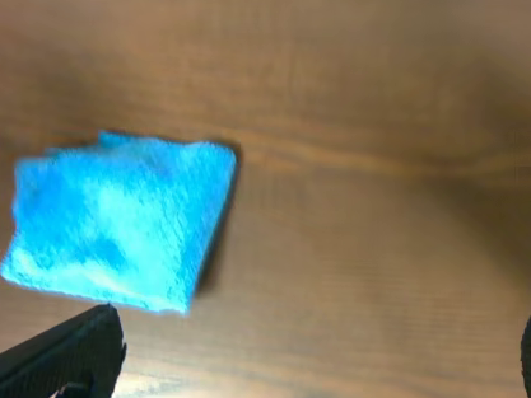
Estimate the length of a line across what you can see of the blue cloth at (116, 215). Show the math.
Actual size ≈ 15.3 cm
Opposite edges: (14, 200), (213, 231)
Size in pixels = sqrt((213 - 14)^2 + (231 - 200)^2) = 201 px
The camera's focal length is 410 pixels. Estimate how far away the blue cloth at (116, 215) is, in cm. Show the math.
Distance from the camera = focal length * actual size / size in pixels = 410 * 15.3 / 201 = 31.2 cm
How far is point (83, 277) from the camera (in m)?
0.30
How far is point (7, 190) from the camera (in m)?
0.35
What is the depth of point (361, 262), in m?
0.34
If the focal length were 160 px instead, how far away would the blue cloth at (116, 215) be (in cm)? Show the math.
Distance from the camera = focal length * actual size / size in pixels = 160 * 15.3 / 201 = 12.2 cm
